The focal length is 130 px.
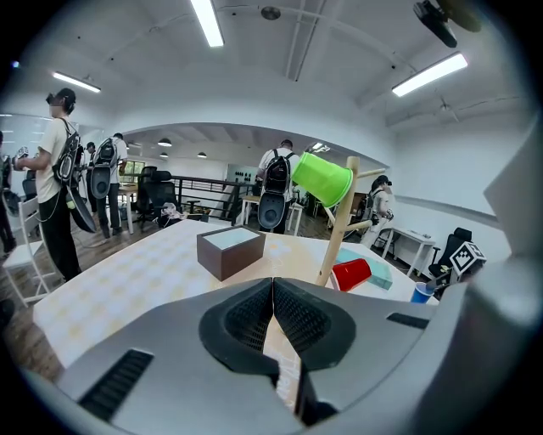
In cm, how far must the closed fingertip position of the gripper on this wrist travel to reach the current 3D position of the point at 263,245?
37.7

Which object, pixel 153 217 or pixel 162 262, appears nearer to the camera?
pixel 162 262

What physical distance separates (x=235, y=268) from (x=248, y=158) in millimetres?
4929

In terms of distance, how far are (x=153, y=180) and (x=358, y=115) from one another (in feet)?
14.756

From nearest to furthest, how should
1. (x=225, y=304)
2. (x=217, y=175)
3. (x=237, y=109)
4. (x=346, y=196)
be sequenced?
(x=225, y=304)
(x=346, y=196)
(x=237, y=109)
(x=217, y=175)

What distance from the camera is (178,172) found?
4361 mm

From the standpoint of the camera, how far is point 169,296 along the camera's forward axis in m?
0.225

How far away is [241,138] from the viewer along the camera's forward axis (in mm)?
4071

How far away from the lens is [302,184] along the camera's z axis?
0.620 ft

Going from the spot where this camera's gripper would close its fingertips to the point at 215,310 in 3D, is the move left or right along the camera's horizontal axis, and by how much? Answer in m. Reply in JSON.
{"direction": "left", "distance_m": 0.039}

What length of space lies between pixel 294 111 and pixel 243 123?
1131 mm

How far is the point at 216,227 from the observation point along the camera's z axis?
0.703 meters

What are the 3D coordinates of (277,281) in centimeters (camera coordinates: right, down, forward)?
(0.5, 5.3, 9.8)

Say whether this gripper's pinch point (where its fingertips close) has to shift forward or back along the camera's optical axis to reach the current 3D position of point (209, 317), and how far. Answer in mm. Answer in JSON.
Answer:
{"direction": "back", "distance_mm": 58}

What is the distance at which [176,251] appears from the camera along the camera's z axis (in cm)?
40.0

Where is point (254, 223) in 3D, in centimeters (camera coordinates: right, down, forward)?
(-45.5, 17.1, 350.6)

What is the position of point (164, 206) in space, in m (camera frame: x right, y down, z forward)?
(-1.507, -0.151, 1.499)

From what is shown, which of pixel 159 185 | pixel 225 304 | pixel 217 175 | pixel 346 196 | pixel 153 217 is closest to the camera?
pixel 225 304

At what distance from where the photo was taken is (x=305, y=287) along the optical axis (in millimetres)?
87

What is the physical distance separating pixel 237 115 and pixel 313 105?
5.571ft

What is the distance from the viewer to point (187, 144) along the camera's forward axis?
13.411ft

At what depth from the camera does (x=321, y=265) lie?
0.490 m

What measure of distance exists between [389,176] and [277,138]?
3.879 metres

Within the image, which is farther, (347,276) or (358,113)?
(358,113)

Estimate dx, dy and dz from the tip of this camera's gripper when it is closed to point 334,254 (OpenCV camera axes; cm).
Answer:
(10.6, 1.5, 10.4)

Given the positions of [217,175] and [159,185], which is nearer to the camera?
[159,185]

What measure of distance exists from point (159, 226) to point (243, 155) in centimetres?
402.9
